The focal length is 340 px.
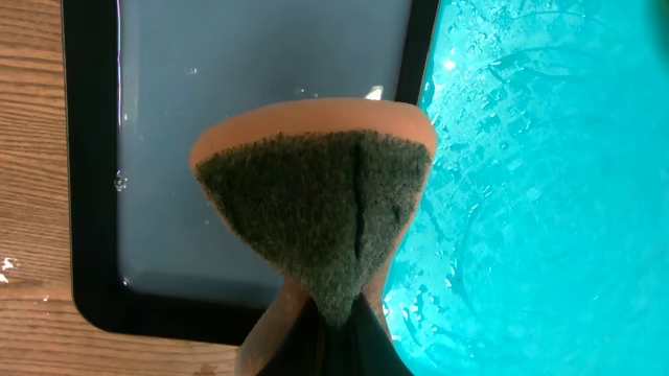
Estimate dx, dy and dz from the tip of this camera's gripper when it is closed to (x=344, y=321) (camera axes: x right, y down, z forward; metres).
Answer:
(0.003, -0.004, -0.019)

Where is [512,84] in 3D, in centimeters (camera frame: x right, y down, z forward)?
(11.4, -6.8, 21.8)

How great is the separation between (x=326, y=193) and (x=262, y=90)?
0.518 ft

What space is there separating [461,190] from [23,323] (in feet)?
1.11

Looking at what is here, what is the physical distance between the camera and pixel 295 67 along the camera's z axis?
0.21 metres

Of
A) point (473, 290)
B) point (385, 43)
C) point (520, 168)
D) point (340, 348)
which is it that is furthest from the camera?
point (473, 290)

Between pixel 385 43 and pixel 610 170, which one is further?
pixel 610 170

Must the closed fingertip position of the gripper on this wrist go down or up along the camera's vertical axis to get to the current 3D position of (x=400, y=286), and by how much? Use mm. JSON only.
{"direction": "down", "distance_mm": 39}

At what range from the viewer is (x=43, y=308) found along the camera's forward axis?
0.824ft

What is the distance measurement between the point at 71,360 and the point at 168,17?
267 mm

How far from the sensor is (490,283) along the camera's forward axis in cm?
25.2

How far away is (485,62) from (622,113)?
0.330ft

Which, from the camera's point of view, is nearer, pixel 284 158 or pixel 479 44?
pixel 284 158

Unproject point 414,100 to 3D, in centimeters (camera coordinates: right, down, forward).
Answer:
(4.8, -5.5, 21.0)

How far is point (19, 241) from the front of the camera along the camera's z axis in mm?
238

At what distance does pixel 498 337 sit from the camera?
0.867 ft

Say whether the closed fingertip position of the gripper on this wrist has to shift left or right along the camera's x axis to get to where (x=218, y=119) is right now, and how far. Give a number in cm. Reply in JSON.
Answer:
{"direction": "left", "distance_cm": 7.4}

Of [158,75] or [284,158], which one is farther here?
[158,75]

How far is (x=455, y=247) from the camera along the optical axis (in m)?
0.24

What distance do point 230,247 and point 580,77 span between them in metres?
0.26

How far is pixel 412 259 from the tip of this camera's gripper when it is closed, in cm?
16.3

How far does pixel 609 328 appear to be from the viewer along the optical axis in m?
0.26

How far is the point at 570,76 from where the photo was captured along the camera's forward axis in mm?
217

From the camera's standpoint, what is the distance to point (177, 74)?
0.690 ft

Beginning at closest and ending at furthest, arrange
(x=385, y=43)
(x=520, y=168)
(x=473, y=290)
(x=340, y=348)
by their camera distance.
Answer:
(x=340, y=348) < (x=385, y=43) < (x=520, y=168) < (x=473, y=290)

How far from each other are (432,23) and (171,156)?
7.15 inches

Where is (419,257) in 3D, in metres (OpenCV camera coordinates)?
(0.061, 0.050, 0.246)
